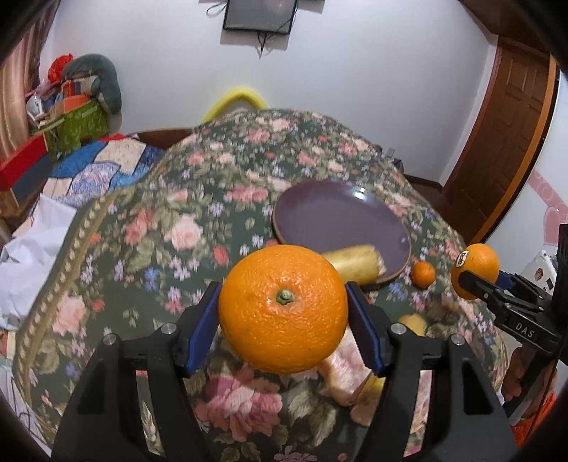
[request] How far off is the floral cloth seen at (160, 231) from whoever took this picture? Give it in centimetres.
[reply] 21.6
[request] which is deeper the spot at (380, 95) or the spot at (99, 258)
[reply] spot at (380, 95)
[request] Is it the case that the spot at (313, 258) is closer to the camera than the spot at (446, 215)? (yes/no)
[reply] yes
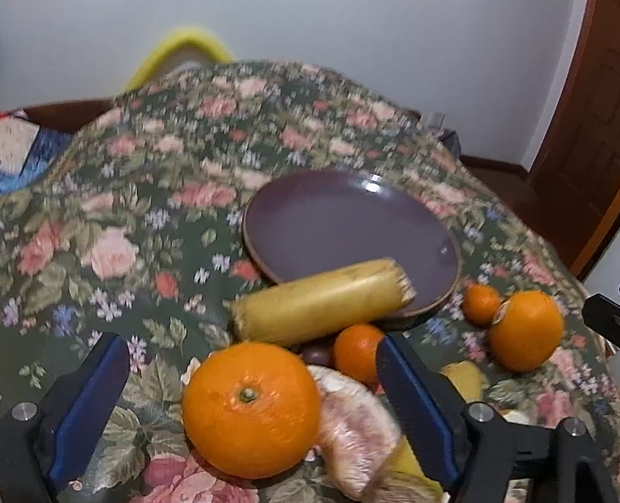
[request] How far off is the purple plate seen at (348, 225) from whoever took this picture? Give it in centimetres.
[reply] 34.6
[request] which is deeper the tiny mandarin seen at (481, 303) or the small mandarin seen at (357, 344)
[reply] tiny mandarin
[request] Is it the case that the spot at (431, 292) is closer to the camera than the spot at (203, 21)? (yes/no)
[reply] yes
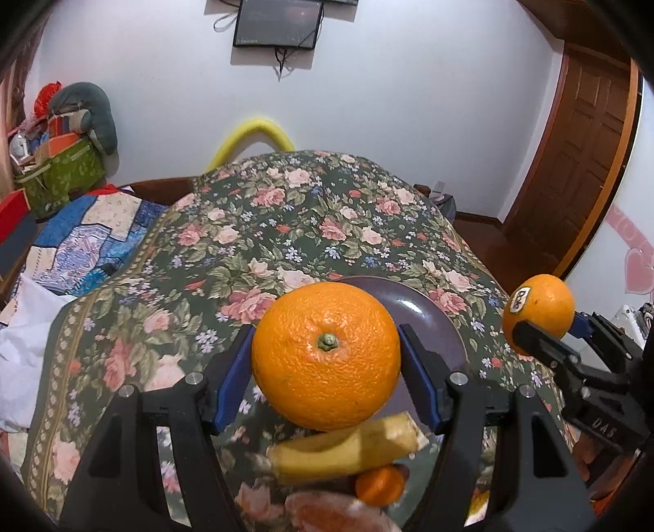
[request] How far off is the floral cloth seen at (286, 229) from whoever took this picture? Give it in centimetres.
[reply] 40.4
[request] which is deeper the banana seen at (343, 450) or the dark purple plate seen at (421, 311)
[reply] dark purple plate
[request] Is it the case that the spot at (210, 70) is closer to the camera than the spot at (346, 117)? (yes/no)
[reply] yes
